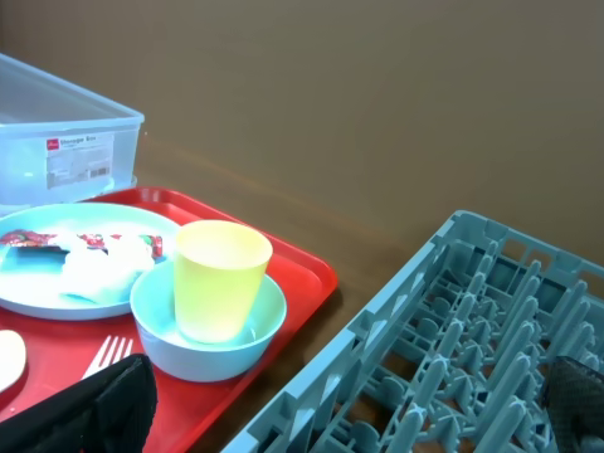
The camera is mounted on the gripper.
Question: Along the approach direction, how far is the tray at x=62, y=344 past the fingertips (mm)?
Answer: 163

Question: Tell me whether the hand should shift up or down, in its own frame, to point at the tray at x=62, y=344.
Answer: down

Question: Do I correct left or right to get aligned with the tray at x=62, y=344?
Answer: left

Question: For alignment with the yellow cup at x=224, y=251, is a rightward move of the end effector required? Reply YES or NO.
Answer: NO.

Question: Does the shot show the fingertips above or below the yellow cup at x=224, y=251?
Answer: Below.

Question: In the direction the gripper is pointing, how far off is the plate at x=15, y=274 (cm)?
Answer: 22.4

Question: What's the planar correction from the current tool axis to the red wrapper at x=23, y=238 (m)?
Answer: left: 0.308, then down: 0.097

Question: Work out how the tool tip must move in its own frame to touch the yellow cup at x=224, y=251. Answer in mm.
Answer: left: 107, then down: 90, then forward: 228

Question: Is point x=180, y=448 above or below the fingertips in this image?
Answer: Below.

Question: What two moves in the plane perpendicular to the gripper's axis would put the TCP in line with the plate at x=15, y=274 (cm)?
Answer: left: 28.9, then down: 11.2

